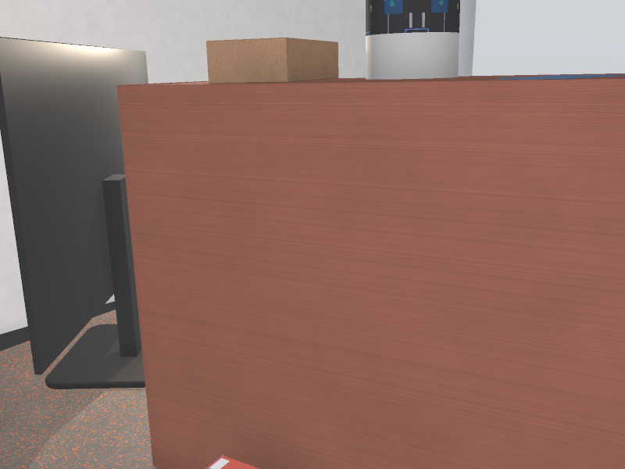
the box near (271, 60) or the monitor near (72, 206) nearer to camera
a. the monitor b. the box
b
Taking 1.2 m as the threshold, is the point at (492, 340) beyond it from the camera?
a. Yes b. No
b
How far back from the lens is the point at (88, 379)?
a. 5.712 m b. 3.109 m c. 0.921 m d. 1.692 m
c
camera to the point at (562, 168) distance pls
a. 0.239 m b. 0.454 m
b
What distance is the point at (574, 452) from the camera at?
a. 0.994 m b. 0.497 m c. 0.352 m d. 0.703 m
b
